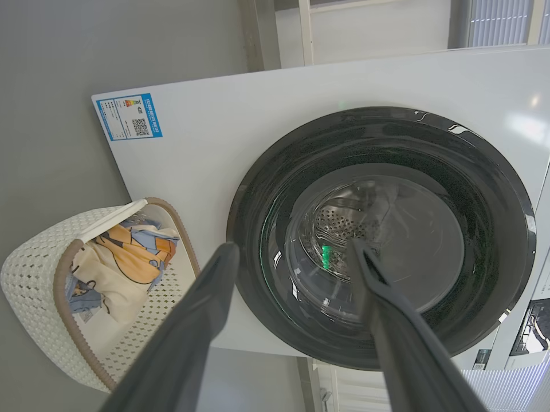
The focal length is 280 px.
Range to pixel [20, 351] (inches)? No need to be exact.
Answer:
15
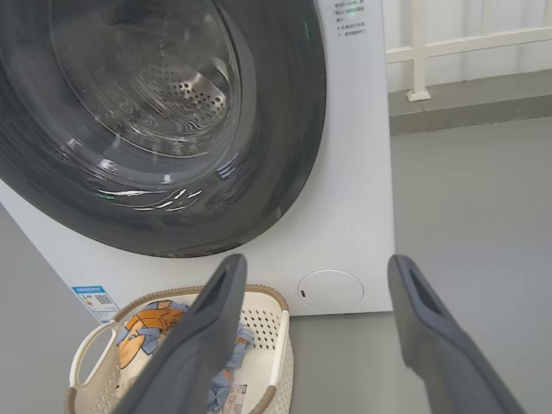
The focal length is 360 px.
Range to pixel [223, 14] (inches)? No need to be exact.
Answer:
13
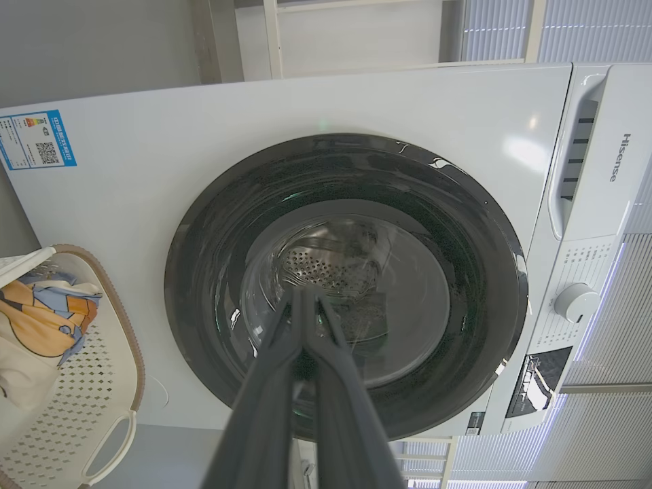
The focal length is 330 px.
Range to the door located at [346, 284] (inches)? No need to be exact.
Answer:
20
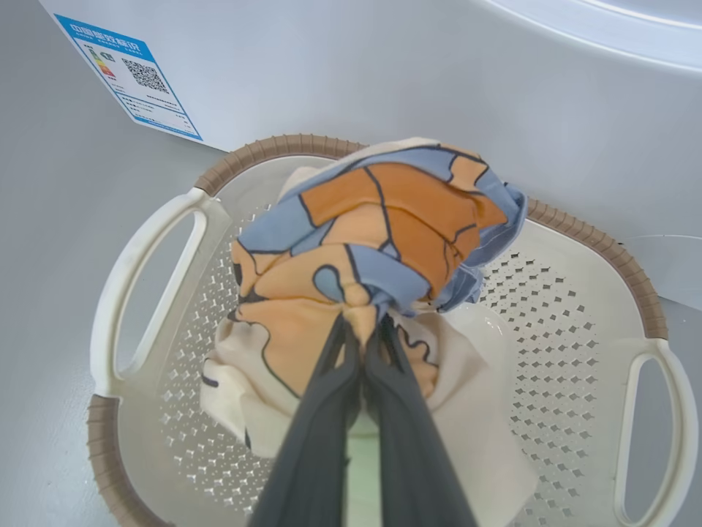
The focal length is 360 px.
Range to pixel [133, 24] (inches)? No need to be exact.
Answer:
8
